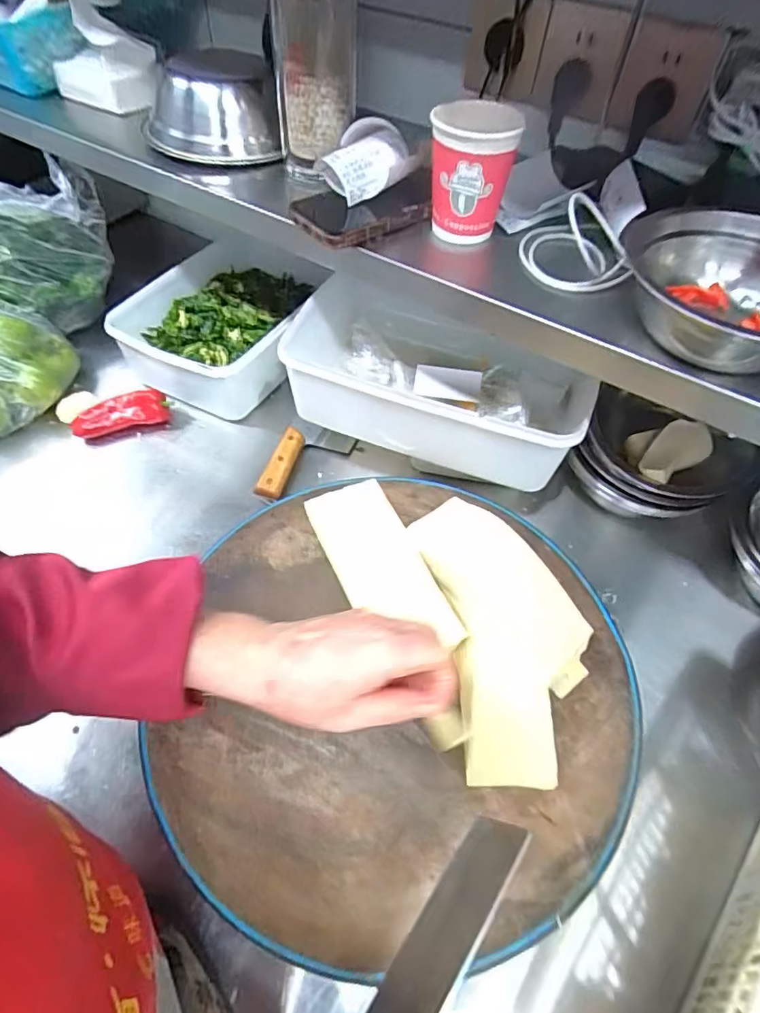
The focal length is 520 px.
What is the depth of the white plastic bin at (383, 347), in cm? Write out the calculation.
Endpoints: (286, 329), (575, 446)
True size ≈ 34.7 cm
Size in pixels = √((575 - 286)² + (446 - 329)²) = 312 px
Depth = focal length · true size / size in pixels = 520 · 34.7 / 312 = 57.8 cm
